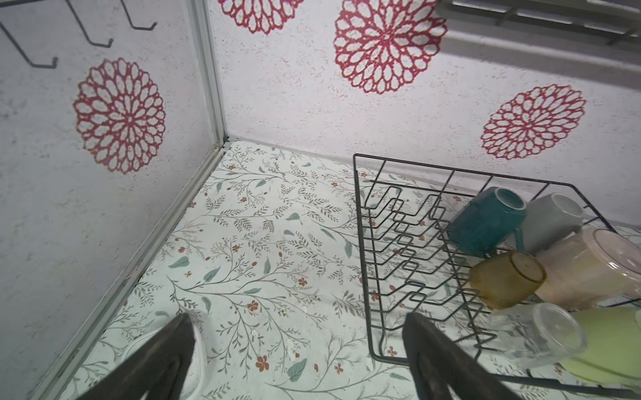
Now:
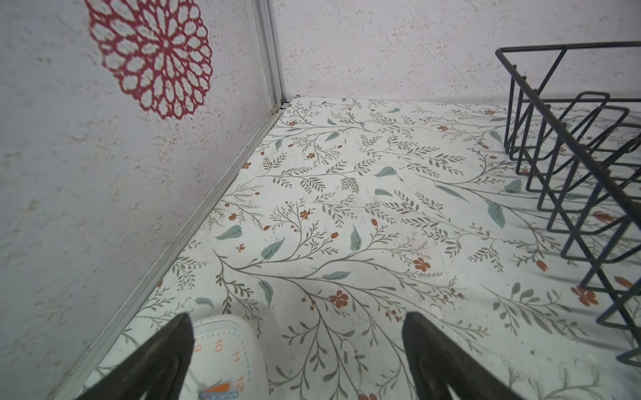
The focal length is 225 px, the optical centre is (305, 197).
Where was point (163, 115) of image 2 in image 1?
[125, 171]
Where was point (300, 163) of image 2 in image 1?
[235, 205]
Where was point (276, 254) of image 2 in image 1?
[214, 278]
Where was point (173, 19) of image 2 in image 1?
[137, 100]
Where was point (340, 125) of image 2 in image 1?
[267, 174]
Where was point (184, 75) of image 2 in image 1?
[142, 137]
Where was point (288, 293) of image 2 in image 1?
[221, 304]
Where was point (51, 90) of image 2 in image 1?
[47, 174]
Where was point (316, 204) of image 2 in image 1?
[244, 240]
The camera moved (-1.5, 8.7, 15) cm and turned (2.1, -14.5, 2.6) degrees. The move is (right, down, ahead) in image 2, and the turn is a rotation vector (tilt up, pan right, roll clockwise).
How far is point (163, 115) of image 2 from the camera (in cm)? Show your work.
Same point in image 1: (125, 171)
Lens distortion: small
With the camera's turn undone = (125, 171) rotated by (-2.1, 14.5, -2.6) degrees = (204, 188)
Parallax in y = 188 - 115 = 73 px
Pixels from centre = 188 - 197 = -9 px
Depth = (focal length * move down - pixels from centre * move ahead) / parallax = (225 * 8.7 - (-9) * 15) / 73 = (1957.5 - (-135)) / 73 = 2092.5 / 73 = 28.7 cm
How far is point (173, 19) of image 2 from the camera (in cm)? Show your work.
Same point in image 1: (137, 100)
Lens distortion: small, but non-square pixels can throw off triangulation
Depth by eye: about 28.2 cm
